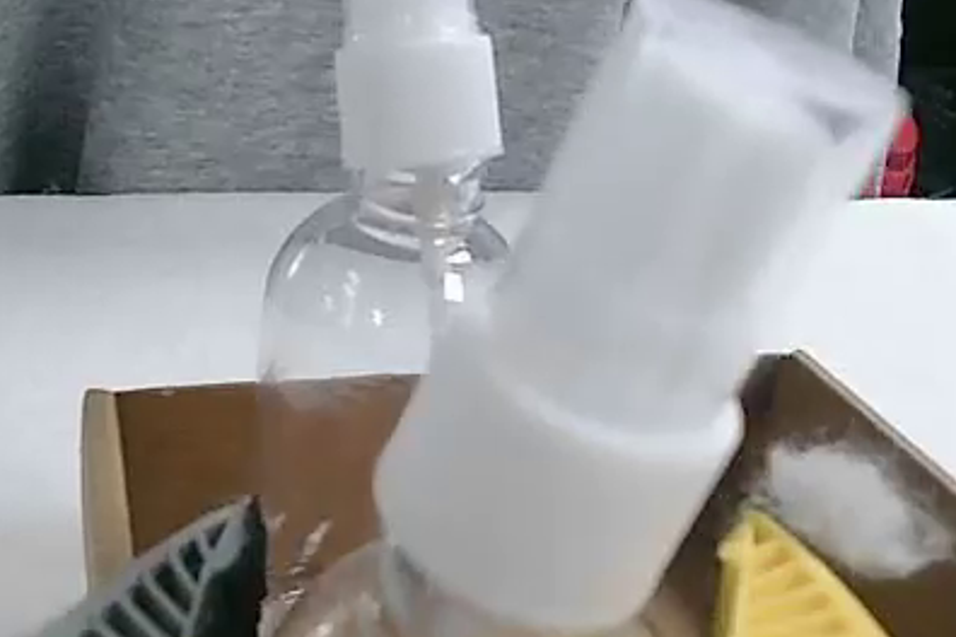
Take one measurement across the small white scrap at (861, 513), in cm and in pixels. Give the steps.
Physical size ≈ 4.1 cm
Opposite edges: (773, 447), (929, 565)
Apparent size = √((929 - 773)² + (565 - 447)²) = 196 px
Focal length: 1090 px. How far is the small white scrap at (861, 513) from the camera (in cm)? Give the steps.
Distance = focal length · physical size / apparent size = 1090 · 4.1 / 196 = 22.8 cm
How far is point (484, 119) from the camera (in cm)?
15.3
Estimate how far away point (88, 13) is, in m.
0.343
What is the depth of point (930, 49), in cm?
176.7
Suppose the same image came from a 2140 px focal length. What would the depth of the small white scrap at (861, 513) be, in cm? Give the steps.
Distance = focal length · physical size / apparent size = 2140 · 4.1 / 196 = 44.8 cm
